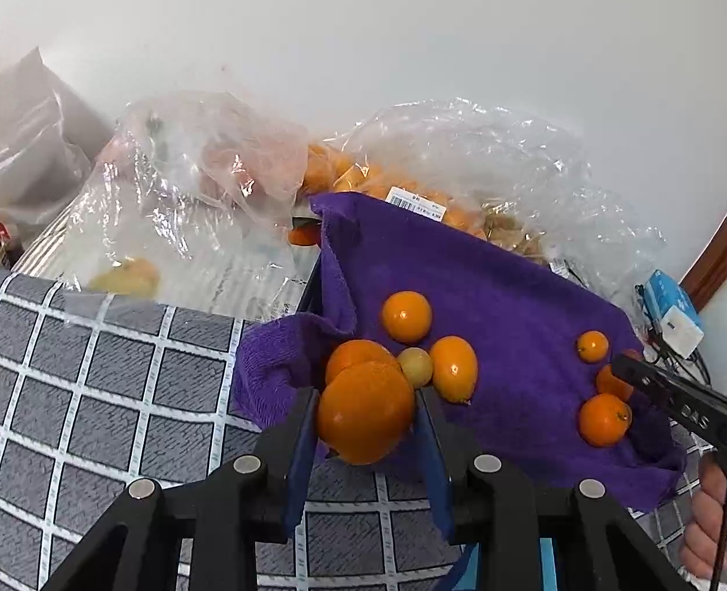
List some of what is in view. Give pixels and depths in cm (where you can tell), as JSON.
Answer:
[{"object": "pale yellow fruit", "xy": [415, 367], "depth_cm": 19.8}, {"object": "purple towel", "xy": [516, 309], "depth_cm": 30.7}, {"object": "grey checked cloth", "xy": [54, 396]}]

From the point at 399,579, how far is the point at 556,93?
0.487 metres

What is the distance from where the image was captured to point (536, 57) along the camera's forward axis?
309 mm

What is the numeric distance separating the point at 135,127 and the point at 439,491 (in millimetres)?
302

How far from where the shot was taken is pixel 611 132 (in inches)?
14.03

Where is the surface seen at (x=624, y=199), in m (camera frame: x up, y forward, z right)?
(0.151, 0.420, 0.397)

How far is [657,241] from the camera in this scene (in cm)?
34.1

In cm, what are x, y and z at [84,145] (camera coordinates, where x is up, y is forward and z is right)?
(22.1, 36.2, -40.6)

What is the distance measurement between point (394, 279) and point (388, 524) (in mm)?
182

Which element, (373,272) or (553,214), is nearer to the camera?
(373,272)

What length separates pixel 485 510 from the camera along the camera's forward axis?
0.064 metres

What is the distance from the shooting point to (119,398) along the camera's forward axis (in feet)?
0.484

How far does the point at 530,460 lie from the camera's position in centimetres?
15.9

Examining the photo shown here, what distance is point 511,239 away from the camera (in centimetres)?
35.2

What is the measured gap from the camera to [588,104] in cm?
33.7

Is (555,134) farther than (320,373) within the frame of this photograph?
Yes

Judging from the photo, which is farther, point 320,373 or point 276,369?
point 320,373

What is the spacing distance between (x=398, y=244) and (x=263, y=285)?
0.123 metres
